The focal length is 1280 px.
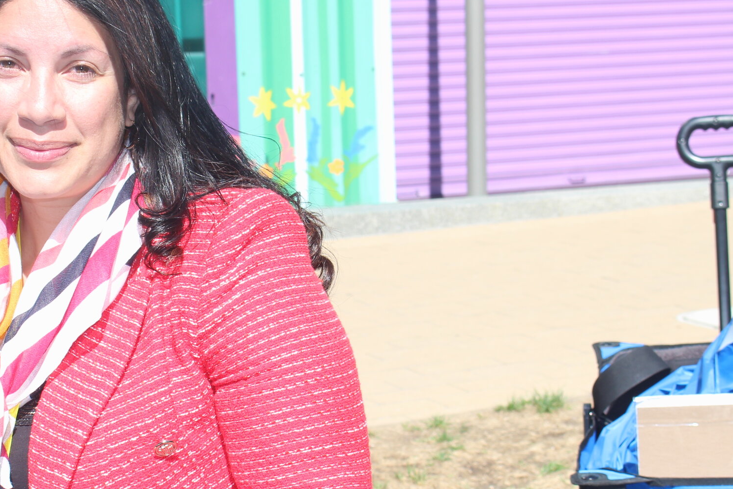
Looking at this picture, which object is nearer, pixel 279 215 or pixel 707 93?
pixel 279 215

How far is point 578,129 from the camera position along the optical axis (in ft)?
39.0

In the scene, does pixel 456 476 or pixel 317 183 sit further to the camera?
pixel 317 183

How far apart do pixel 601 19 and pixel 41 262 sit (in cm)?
1048

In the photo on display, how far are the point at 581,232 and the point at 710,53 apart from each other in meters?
3.20

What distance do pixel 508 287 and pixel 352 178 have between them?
319 cm

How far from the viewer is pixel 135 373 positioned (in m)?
1.78

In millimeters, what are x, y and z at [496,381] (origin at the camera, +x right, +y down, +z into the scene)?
(582, 615, 5781)

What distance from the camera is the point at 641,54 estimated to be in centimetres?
1209

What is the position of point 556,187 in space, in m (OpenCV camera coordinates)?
(1.72, -0.51, 11.82)

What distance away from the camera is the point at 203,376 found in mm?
1769

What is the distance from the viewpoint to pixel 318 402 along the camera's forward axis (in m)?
1.71

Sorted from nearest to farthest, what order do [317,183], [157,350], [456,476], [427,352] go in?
1. [157,350]
2. [456,476]
3. [427,352]
4. [317,183]

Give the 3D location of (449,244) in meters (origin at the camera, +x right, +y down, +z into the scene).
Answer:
(0.61, 0.00, 9.61)

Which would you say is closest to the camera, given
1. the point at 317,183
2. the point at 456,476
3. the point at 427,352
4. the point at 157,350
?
the point at 157,350

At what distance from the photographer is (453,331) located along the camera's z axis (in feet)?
22.3

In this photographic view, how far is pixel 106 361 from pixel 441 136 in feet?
31.5

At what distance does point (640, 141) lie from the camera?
479 inches

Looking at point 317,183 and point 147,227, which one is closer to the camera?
point 147,227

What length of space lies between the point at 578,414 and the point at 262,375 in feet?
12.1

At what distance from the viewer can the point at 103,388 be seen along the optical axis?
5.80ft

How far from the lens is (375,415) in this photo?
5.32 m

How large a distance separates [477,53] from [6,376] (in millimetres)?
8697
